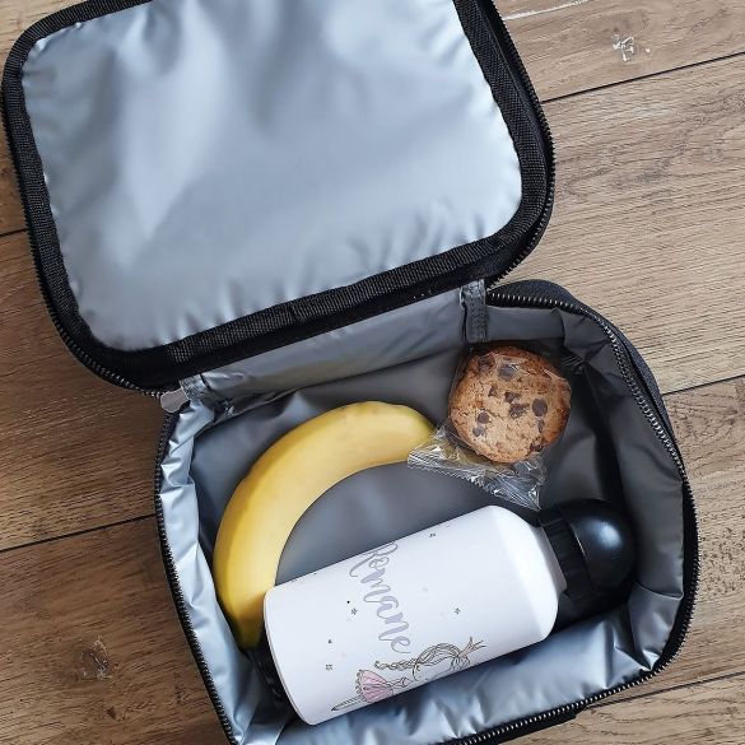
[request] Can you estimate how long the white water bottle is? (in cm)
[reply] 18.0 centimetres
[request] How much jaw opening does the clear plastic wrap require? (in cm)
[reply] 7.1 centimetres
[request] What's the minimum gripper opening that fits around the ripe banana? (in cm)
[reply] 3.3 centimetres
